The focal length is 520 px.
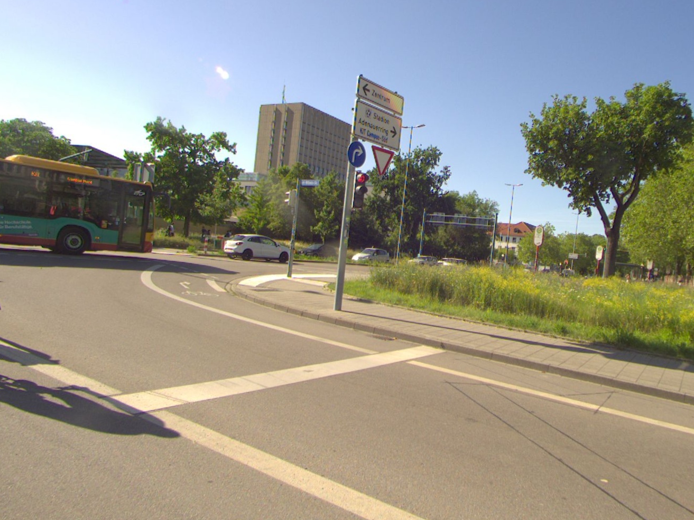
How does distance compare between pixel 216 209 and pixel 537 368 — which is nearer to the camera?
pixel 537 368

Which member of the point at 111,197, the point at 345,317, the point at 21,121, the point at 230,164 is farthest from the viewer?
the point at 230,164

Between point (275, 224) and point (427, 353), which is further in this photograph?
point (275, 224)

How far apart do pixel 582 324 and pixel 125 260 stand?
1561cm

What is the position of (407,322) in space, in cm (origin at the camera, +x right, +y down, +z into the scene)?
(135, 134, 1149)

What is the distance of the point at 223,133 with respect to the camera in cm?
5646

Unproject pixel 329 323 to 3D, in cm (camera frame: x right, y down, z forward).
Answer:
(-36, 131, 1122)

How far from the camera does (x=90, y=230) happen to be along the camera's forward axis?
764 inches

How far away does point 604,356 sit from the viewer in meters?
9.52

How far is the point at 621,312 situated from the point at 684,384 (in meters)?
4.56

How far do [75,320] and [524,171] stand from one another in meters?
22.7

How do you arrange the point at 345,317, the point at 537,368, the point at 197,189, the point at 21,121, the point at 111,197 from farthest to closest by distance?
the point at 197,189 > the point at 21,121 > the point at 111,197 > the point at 345,317 > the point at 537,368

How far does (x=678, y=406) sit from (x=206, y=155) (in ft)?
186

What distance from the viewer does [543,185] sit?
90.1 ft

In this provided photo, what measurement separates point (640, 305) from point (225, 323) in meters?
10.6

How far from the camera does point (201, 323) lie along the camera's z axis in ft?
30.8

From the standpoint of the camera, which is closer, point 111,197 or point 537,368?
point 537,368

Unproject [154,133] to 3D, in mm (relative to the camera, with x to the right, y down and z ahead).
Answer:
(-18528, -11819, 52819)

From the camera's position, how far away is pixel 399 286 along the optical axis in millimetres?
15733

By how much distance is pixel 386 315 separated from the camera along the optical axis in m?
12.2

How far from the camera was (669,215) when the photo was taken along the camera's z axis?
44366 millimetres

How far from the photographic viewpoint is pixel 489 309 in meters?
12.6

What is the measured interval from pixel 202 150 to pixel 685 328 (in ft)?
175
